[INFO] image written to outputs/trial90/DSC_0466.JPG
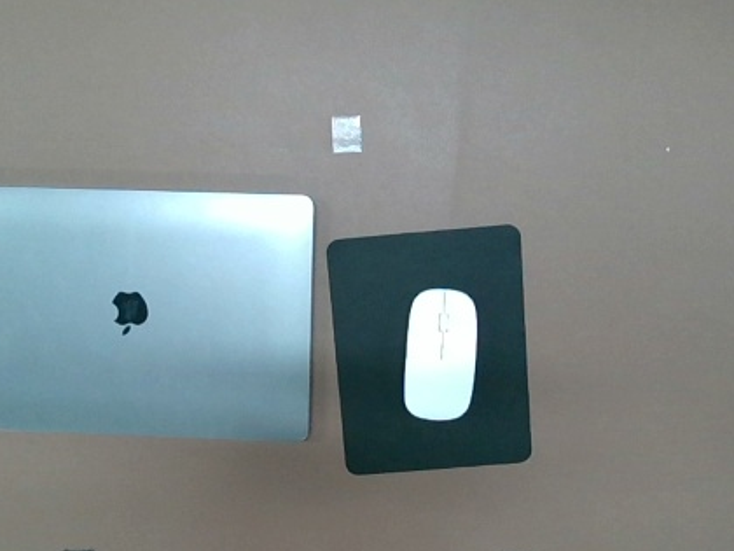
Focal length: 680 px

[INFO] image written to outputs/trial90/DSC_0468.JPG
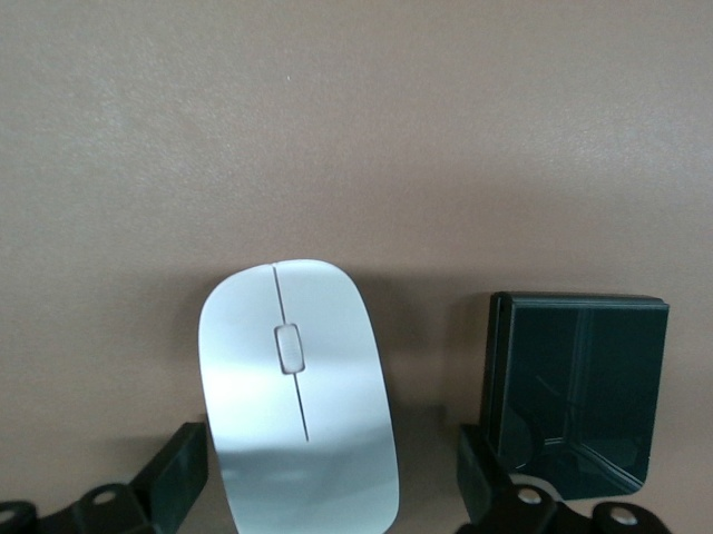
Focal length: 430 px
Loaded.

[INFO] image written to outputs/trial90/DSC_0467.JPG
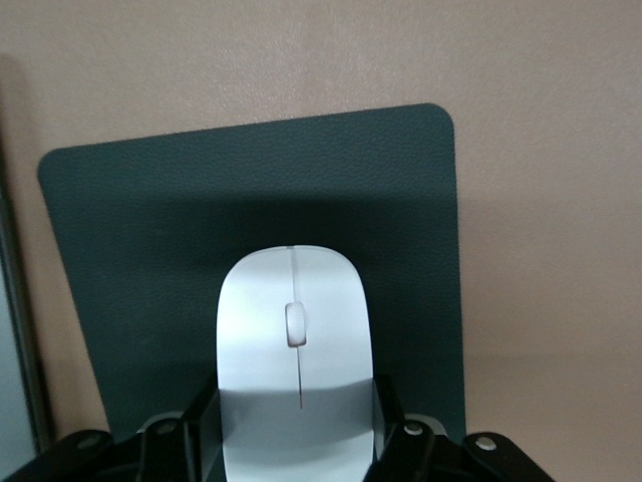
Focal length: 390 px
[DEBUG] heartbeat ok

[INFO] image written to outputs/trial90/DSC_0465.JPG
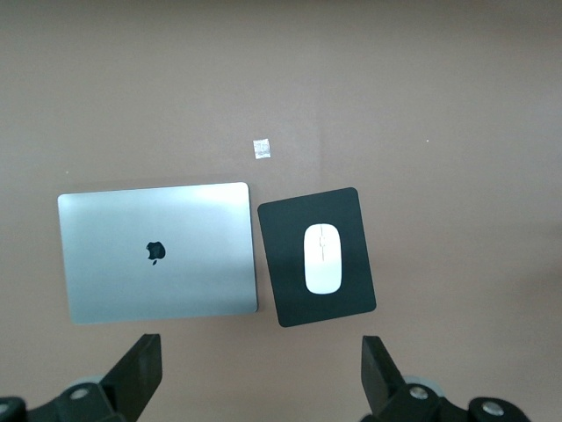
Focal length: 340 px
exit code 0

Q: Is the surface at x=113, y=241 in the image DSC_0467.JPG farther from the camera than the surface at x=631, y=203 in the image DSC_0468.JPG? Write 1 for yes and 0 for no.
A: 0
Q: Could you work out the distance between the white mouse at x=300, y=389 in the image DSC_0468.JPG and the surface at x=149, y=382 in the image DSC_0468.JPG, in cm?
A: 5.7 centimetres
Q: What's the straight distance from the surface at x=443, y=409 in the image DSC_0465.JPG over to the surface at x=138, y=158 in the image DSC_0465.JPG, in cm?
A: 54.5 centimetres
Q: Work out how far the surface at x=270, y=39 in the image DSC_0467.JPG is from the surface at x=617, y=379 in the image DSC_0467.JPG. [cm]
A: 21.5 centimetres
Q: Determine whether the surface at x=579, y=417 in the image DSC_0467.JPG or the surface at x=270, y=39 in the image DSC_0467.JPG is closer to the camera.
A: the surface at x=270, y=39 in the image DSC_0467.JPG
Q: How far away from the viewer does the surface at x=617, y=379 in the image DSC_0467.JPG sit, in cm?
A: 18.2 centimetres
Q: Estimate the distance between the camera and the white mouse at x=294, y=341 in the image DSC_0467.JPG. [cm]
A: 14.2 centimetres
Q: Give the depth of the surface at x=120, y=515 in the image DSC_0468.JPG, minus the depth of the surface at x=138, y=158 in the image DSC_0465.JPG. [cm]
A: -44.4 centimetres
